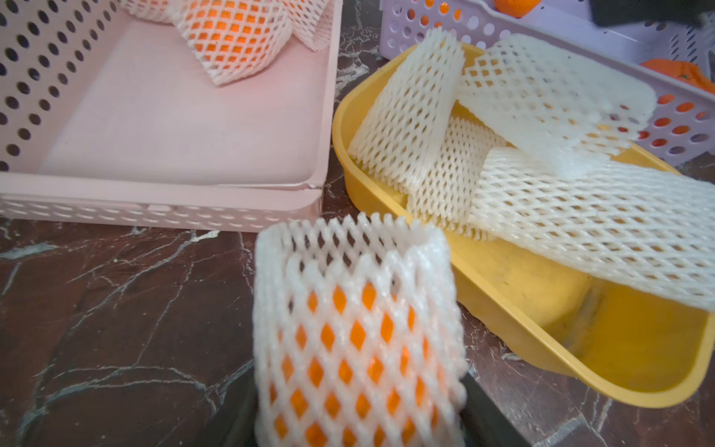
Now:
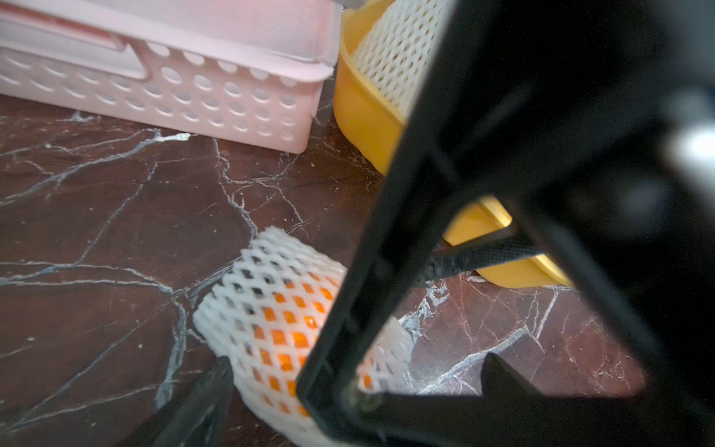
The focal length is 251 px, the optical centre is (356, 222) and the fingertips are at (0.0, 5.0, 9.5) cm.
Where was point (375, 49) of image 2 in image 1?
[369, 136]
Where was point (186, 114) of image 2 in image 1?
[210, 222]
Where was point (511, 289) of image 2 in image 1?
[553, 372]
